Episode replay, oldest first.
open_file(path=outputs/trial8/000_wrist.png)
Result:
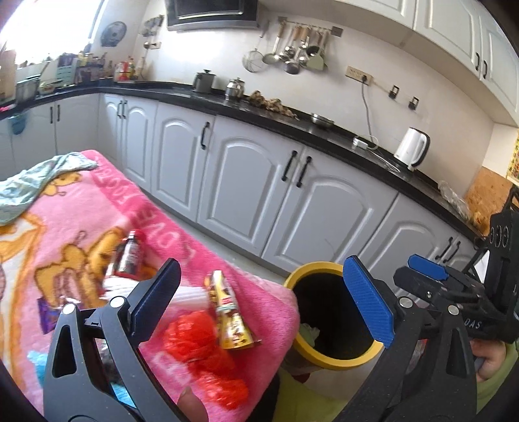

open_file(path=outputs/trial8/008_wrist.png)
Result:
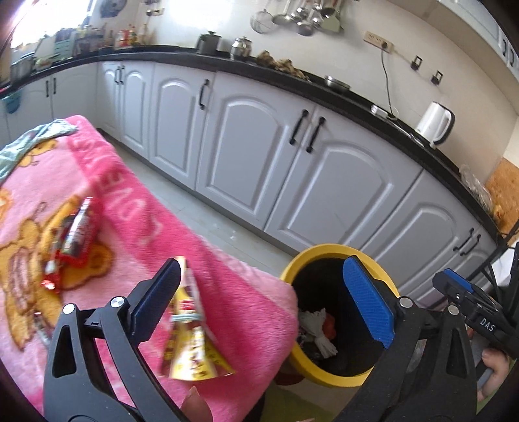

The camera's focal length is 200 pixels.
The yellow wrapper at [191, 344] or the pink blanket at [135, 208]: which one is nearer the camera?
the yellow wrapper
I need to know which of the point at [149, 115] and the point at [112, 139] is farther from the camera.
the point at [112, 139]
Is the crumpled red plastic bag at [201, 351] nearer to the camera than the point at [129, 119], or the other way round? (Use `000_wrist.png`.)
the crumpled red plastic bag at [201, 351]
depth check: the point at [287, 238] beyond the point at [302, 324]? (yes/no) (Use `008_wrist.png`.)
yes
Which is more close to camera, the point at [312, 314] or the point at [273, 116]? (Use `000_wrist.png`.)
the point at [312, 314]
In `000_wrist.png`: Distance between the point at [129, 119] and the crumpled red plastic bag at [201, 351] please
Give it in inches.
53.0 inches
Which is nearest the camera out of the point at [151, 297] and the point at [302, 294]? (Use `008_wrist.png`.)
the point at [151, 297]
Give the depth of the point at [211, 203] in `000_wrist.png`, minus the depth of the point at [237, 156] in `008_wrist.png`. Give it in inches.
8.3 inches
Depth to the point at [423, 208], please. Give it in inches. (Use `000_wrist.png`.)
22.6 inches
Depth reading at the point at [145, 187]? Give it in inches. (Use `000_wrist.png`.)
45.7 inches
